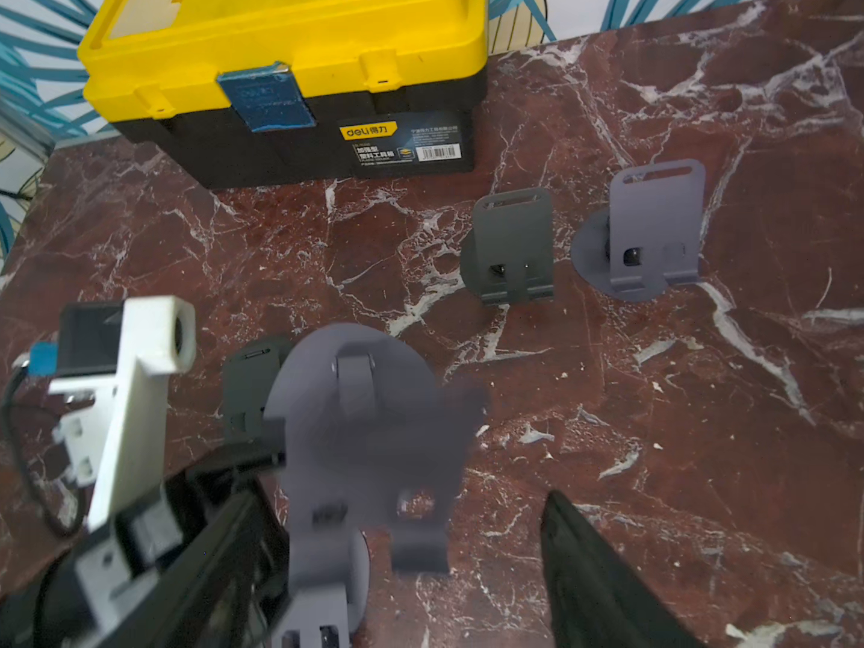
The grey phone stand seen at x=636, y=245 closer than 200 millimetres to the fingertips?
No.
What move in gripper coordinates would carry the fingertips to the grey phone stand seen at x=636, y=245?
175 millimetres to the right, 23 millimetres down, 217 millimetres forward.
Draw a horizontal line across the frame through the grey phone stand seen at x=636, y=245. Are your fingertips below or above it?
Below.
